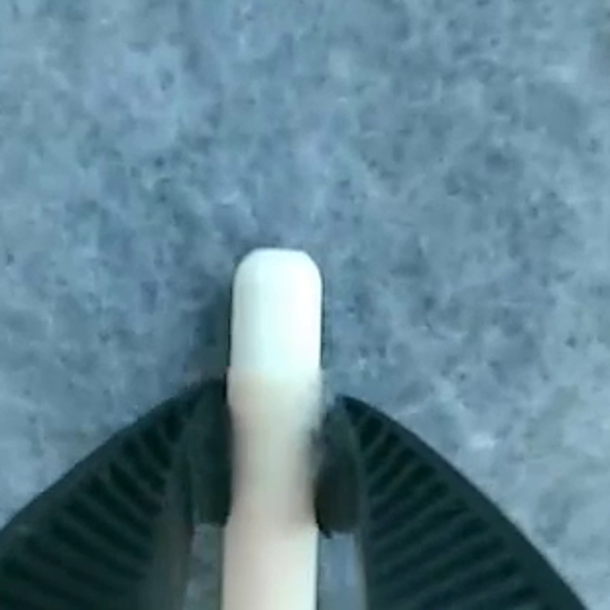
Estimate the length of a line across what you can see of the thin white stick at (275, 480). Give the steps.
True size ≈ 1.0 cm
Opposite edges: (232, 479), (313, 481)
Size in the image = √((313 − 232)² + (481 − 479)²) = 81 px
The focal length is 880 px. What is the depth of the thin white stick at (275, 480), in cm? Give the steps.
Depth = focal length × true size / size in the image = 880 × 1.0 / 81 = 10.9 cm
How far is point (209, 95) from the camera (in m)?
0.114
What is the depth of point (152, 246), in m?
0.116
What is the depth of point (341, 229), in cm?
11.7
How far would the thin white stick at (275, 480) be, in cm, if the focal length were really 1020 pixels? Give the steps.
Depth = focal length × true size / size in the image = 1020 × 1.0 / 81 = 12.6 cm
